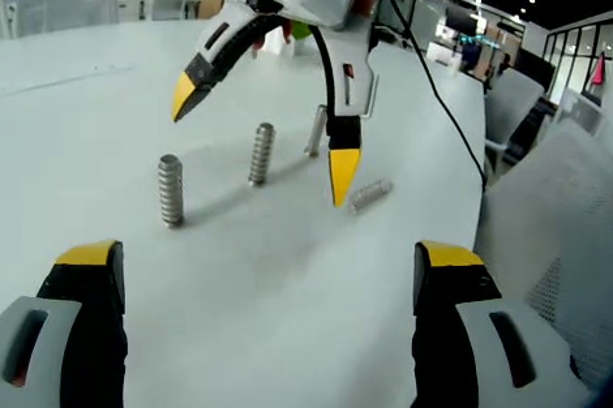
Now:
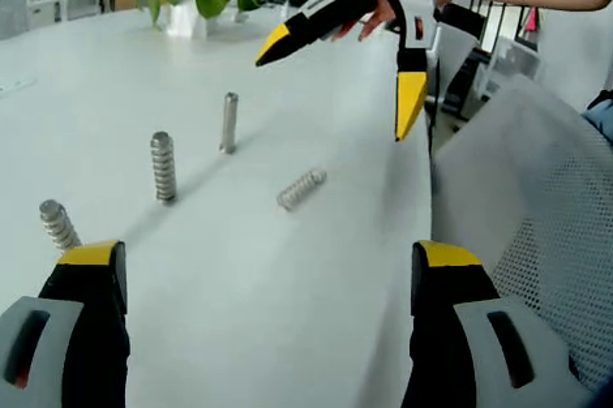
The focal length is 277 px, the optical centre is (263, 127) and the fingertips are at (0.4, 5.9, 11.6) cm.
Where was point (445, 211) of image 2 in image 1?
[489, 240]
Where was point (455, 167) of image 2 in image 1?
[502, 202]
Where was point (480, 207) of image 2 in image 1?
[518, 238]
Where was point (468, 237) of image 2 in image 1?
[504, 263]
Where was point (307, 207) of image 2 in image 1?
[370, 214]
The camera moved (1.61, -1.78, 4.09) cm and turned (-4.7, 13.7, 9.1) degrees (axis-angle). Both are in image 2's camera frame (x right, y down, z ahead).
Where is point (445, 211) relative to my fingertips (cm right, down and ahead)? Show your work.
In image 1: (489, 240)
Lens distortion: too large to triangulate
Depth by eye ≈ 22.0 cm
Right of the camera ≈ 17.9 cm
Down from the camera ≈ 8.3 cm
Offset = (right, down, depth) - fingertips = (17.9, 8.3, 22.0) - (0.4, 5.9, 11.6) = (17.5, 2.4, 10.4) cm
Would the fingertips close on that exact spot? no
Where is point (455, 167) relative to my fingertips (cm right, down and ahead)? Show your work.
In image 1: (502, 202)
Lens distortion: too large to triangulate
Depth by eye ≈ 24.8 cm
Right of the camera ≈ 21.1 cm
Down from the camera ≈ 4.4 cm
Offset = (right, down, depth) - fingertips = (21.1, 4.4, 24.8) - (0.4, 5.9, 11.6) = (20.7, -1.5, 13.2) cm
Would the fingertips close on that exact spot? no
